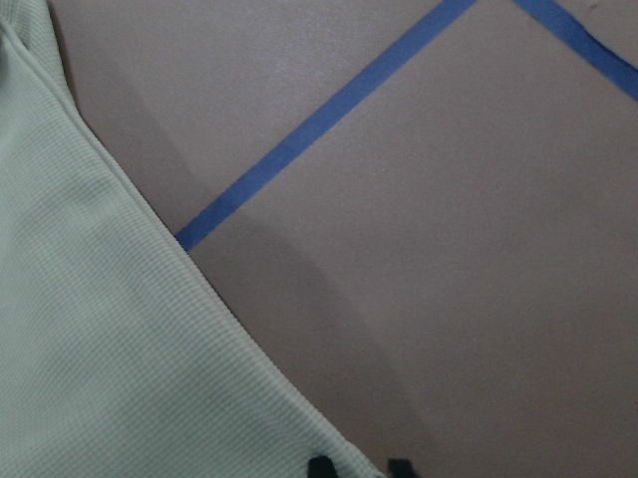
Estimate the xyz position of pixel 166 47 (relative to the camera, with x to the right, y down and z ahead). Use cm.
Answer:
(-7.2, -9.0, 21.7)

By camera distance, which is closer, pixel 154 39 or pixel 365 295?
pixel 365 295

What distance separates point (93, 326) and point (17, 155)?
89 millimetres

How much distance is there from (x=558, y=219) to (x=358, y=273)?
0.238 feet

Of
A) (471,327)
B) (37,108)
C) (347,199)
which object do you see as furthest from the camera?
(37,108)

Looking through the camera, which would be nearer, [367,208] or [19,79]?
[367,208]

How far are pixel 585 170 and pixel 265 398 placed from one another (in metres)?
0.14

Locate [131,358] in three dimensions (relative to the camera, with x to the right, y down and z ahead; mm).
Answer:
(-70, 45, 170)

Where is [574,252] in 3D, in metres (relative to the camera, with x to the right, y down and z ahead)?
(0.087, 0.005, 0.157)

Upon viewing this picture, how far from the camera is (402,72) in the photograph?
0.608ft

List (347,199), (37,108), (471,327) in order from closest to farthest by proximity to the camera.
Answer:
(471,327)
(347,199)
(37,108)

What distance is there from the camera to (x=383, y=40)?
19.0 cm

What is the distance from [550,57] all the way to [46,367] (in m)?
0.23

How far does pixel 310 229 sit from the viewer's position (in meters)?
0.18

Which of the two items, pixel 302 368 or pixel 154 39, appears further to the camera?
pixel 154 39

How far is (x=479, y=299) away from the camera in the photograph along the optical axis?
0.530ft

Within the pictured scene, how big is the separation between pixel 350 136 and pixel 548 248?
0.277ft

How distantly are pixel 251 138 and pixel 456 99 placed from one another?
0.277 ft

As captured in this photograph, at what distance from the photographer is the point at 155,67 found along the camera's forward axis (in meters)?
0.22

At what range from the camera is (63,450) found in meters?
0.17

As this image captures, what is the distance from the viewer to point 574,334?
0.15 metres

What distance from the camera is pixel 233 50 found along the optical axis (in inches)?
8.16

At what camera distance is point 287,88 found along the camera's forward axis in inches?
7.74
